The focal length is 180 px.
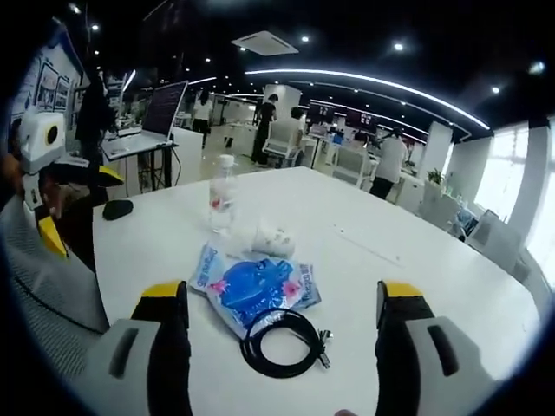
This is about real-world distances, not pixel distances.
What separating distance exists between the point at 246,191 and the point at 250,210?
5.16 inches

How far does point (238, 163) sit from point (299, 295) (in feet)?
12.750

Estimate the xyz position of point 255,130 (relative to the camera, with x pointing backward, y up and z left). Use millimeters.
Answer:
(-4250, 1847, 632)

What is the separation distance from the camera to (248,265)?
315 mm

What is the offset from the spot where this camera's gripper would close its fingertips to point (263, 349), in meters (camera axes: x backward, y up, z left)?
(-0.065, -0.144, 0.036)

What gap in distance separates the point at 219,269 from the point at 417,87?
4.572m

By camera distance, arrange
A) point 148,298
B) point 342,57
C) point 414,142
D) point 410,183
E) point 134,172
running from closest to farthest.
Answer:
point 148,298 < point 134,172 < point 410,183 < point 342,57 < point 414,142

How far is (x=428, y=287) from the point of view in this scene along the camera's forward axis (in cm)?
34.0

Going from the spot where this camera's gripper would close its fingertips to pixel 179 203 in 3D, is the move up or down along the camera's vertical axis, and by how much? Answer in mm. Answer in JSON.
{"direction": "up", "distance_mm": 60}

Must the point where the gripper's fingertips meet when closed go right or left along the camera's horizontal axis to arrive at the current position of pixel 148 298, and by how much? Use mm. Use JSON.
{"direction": "left", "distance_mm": 80}

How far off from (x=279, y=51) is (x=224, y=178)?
3861mm

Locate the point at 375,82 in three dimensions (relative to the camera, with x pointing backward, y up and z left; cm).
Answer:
(-356.1, 323.1, -250.7)

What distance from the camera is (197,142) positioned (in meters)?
1.848

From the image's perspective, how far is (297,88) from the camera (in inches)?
213.28

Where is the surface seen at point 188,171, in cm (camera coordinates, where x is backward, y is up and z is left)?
(-193.1, 39.6, 108.0)

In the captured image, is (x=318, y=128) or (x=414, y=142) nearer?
(x=318, y=128)

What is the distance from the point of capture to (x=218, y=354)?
0.557ft

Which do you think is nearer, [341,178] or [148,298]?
[148,298]

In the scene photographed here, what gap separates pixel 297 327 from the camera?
22.8 centimetres

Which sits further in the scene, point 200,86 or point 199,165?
point 200,86

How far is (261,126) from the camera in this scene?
357.6 centimetres

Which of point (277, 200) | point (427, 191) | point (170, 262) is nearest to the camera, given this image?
point (170, 262)

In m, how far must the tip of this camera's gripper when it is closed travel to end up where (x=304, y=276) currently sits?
0.208

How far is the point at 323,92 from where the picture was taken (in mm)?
5220

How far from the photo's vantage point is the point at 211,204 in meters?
0.383

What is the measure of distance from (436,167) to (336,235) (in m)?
5.498

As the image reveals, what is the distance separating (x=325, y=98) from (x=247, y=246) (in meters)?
6.360
